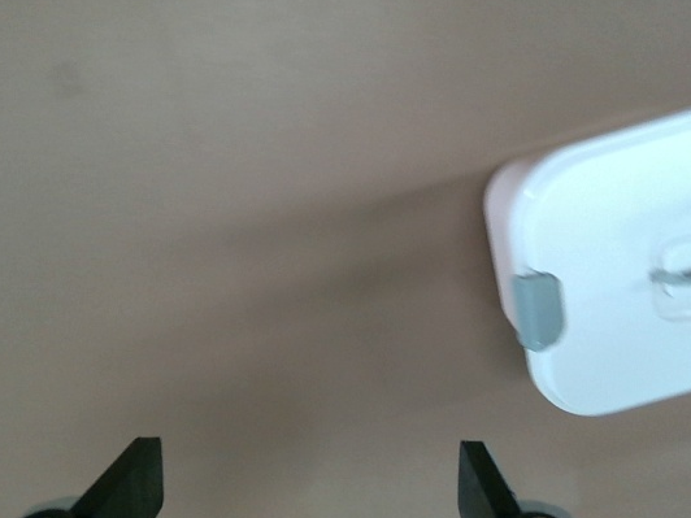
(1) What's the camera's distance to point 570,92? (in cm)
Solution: 49.8 cm
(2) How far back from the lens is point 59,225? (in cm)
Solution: 48.8 cm
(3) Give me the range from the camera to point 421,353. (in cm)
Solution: 56.9 cm
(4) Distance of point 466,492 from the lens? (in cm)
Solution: 14.5 cm
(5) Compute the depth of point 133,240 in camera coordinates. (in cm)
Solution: 50.0 cm
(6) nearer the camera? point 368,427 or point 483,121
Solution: Point 483,121
